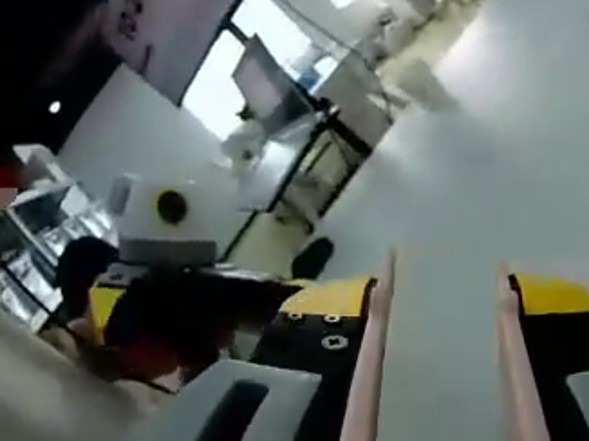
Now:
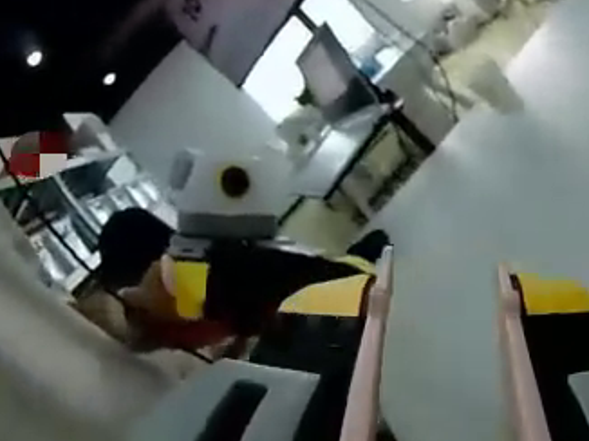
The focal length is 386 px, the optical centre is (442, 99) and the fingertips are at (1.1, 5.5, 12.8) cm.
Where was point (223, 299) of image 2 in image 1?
[161, 329]
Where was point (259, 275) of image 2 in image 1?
[206, 302]
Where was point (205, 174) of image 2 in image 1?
[141, 199]
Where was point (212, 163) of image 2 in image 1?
[148, 188]
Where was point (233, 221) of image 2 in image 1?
[175, 247]
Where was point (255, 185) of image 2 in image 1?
[192, 209]
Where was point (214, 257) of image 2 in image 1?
[142, 285]
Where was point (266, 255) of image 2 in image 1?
[209, 281]
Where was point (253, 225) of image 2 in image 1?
[195, 251]
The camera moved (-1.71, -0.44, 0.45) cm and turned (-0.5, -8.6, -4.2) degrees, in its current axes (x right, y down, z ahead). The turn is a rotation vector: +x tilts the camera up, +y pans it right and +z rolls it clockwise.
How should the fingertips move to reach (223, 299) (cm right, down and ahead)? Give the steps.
Match in image 1: (161, 329)
Lens distortion: too large to triangulate
Estimated depth ≈ 21.0 cm
Right of the camera ≈ -15.3 cm
Down from the camera ≈ 13.9 cm
From the fingertips = (right, down, depth) − fingertips = (-15.3, 13.9, 21.0) − (1.1, 5.5, 12.8) = (-16.4, 8.4, 8.2) cm
Would the fingertips close on that exact spot? no
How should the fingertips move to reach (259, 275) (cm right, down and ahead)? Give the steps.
Match in image 1: (206, 302)
Lens distortion: too large to triangulate
Estimated depth ≈ 22.6 cm
Right of the camera ≈ -12.8 cm
Down from the camera ≈ 12.2 cm
From the fingertips = (right, down, depth) − fingertips = (-12.8, 12.2, 22.6) − (1.1, 5.5, 12.8) = (-13.9, 6.7, 9.8) cm
Would the fingertips close on that exact spot? no
